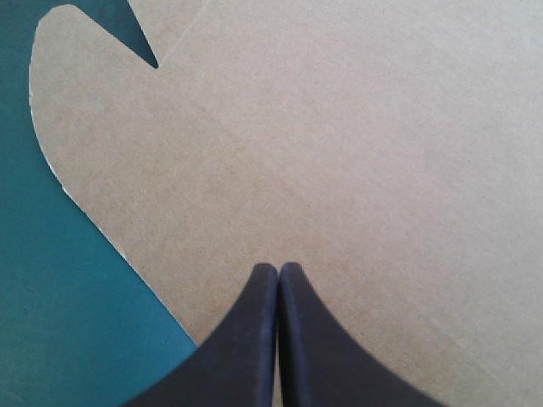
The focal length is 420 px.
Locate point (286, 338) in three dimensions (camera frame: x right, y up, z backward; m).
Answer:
(0.003, -0.028, -0.089)

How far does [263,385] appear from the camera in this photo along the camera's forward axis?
2.63 inches

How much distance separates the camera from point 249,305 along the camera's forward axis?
95mm

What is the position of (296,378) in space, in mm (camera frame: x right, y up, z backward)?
(4, -28, -70)

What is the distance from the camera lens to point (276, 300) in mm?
100

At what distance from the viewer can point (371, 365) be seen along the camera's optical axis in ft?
0.240

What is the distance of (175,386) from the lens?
0.065m

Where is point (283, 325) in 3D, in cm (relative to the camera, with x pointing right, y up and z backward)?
(0.3, -2.7, -9.7)

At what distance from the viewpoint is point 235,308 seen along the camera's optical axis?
0.093 m

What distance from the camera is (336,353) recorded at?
7.7cm

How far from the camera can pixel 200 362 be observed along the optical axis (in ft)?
0.242

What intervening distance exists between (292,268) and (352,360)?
4.2 cm

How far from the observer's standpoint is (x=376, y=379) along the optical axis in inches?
2.69
